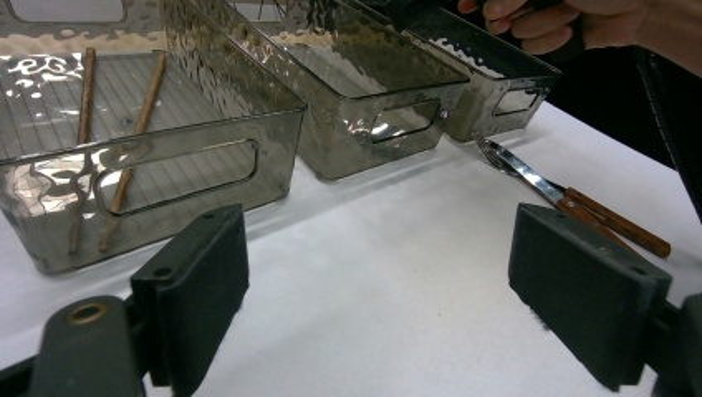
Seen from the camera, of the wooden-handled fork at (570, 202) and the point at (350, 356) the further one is the wooden-handled fork at (570, 202).
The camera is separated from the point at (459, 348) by 21 cm.
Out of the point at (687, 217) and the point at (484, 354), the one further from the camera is the point at (687, 217).
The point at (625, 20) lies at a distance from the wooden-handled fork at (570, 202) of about 16 cm.
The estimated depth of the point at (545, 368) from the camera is 21 cm.
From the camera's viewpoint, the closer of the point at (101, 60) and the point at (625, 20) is the point at (625, 20).
